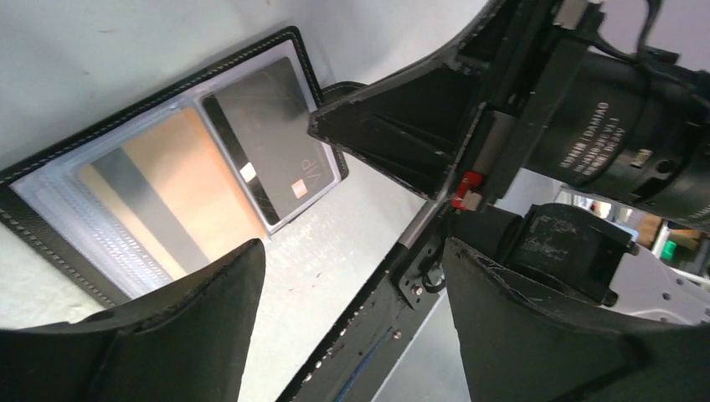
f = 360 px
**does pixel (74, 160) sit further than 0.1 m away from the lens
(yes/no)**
Yes

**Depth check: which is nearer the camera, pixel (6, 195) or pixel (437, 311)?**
Pixel (6, 195)

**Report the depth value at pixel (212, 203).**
Roughly 0.197 m

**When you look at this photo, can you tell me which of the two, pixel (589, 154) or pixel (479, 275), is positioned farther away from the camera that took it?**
Pixel (589, 154)

